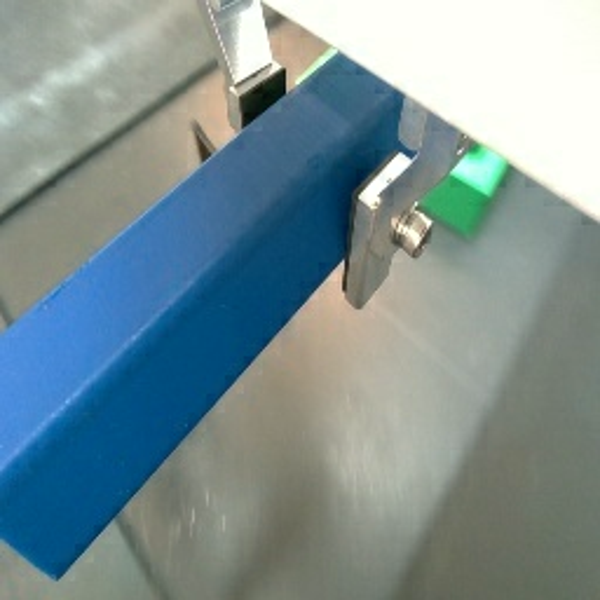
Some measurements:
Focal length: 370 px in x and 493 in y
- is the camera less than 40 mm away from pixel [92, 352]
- no
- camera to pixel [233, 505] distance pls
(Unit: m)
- ~0.276 m
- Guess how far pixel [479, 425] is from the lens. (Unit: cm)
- ~29.2 cm
